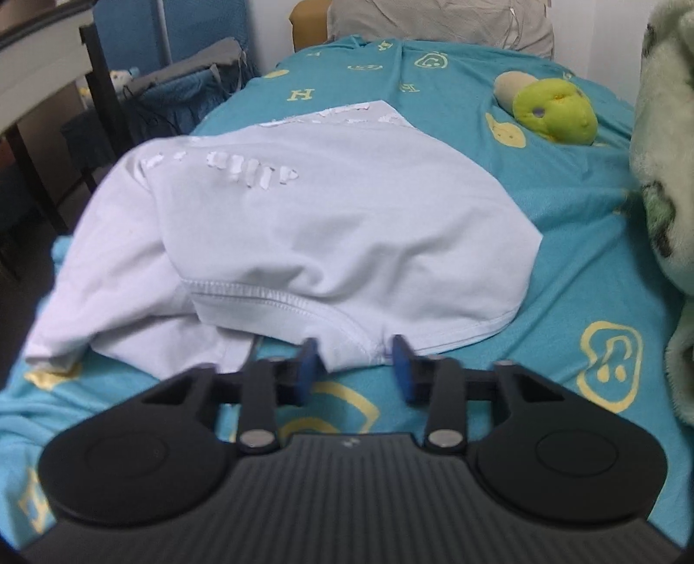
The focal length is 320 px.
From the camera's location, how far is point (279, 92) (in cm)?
51.6

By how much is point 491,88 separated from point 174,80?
0.864 meters

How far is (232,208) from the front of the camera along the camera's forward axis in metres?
0.145

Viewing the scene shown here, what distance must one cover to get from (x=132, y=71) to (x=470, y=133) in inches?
54.71

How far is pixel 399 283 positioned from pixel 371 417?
0.063m

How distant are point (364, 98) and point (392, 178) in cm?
35.1

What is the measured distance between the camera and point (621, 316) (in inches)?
6.91

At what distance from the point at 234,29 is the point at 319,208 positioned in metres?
1.261

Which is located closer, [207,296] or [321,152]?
[207,296]

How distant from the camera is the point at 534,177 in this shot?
0.286 meters

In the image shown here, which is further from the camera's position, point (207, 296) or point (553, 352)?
point (553, 352)

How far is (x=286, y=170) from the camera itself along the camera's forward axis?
16.5 cm

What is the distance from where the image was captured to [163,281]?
13.2 cm

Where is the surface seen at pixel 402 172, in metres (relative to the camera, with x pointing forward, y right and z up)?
(0.172, 0.028, 0.054)

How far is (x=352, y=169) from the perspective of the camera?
0.560ft

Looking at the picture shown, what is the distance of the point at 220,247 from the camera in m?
0.134

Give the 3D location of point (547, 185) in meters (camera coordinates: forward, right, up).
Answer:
(0.276, 0.198, 0.085)

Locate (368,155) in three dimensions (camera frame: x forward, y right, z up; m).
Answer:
(0.179, 0.009, 0.066)

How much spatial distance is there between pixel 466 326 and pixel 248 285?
0.345 ft

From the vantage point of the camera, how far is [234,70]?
825 mm

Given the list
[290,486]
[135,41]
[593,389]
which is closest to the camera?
[290,486]

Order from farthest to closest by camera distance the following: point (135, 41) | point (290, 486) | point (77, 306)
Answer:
1. point (135, 41)
2. point (77, 306)
3. point (290, 486)

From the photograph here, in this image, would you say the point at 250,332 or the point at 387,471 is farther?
the point at 250,332
